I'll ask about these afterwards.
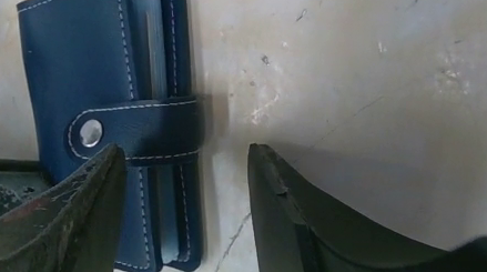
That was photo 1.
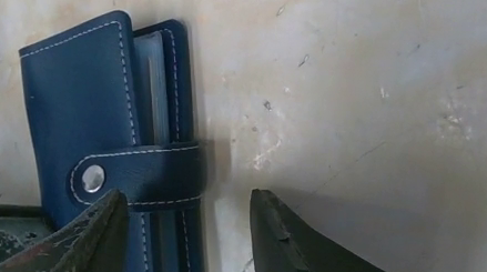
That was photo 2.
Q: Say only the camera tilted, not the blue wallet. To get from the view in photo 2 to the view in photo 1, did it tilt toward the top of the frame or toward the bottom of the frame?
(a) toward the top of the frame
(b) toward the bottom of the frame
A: (b)
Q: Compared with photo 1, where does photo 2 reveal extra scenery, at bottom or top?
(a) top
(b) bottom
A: (a)
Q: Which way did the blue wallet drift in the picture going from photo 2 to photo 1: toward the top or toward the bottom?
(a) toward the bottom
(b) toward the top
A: (b)
